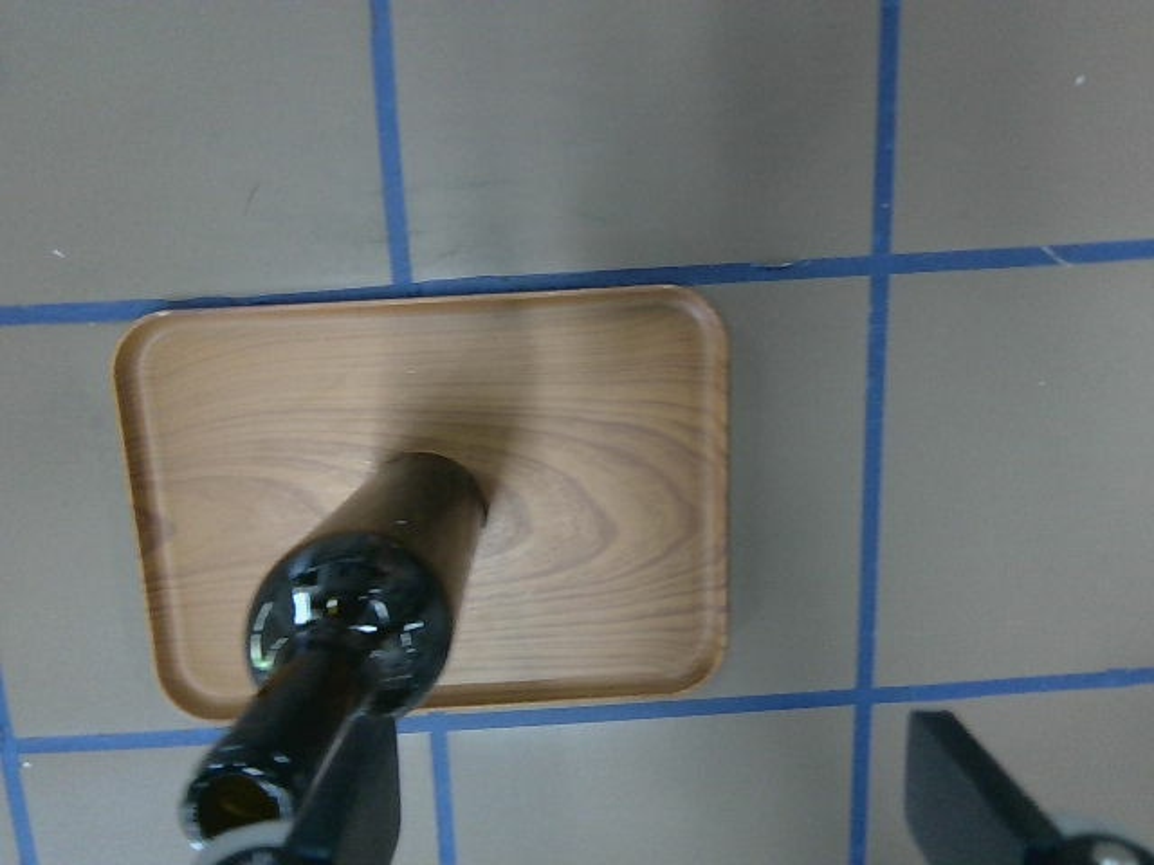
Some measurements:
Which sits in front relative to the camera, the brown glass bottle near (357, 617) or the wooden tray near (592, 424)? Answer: The brown glass bottle
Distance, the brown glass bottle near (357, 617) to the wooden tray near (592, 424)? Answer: Around 196 mm
